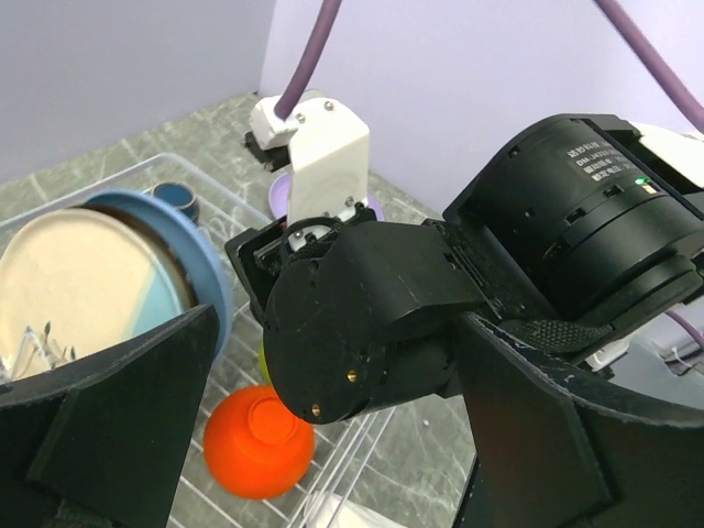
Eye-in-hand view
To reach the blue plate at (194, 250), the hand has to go left.
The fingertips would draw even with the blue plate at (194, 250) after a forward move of 16.1 cm.
